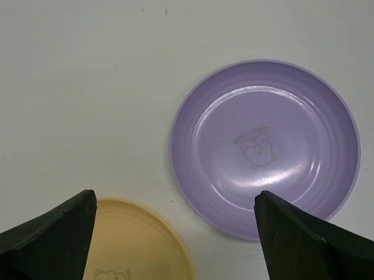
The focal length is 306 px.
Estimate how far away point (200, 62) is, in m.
0.378
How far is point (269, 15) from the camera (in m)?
0.380
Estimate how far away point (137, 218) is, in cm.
34.0
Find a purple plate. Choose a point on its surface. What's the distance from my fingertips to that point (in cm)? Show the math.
Where the fingertips would meet: at (173, 197), depth ≈ 14.9 cm
Purple plate: at (267, 145), depth ≈ 34.3 cm
Forward = object depth - fingertip depth = 34.3 - 14.9 = 19.4 cm
Right of the fingertips ≈ 10.2 cm
Down from the fingertips ≈ -3.0 cm
Straight-line distance = √(forward² + right² + down²) = √(19.4² + 10.2² + (-3.0)²) = 22.1 cm
